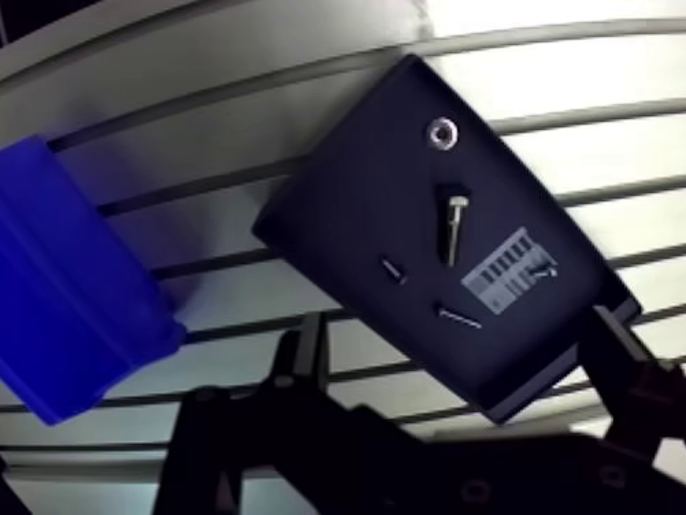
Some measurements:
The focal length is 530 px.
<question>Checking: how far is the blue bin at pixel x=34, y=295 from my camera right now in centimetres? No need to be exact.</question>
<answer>Roughly 33 centimetres</answer>
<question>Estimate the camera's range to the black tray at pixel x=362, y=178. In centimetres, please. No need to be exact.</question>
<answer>Roughly 29 centimetres</answer>
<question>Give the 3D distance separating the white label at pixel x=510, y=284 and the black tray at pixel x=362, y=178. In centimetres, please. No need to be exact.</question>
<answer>Roughly 11 centimetres</answer>
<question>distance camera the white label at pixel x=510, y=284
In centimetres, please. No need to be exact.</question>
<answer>Roughly 31 centimetres</answer>
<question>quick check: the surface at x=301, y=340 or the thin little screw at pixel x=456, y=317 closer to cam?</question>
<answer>The surface at x=301, y=340</answer>
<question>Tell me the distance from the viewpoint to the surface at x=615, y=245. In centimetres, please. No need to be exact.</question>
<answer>Roughly 30 centimetres</answer>
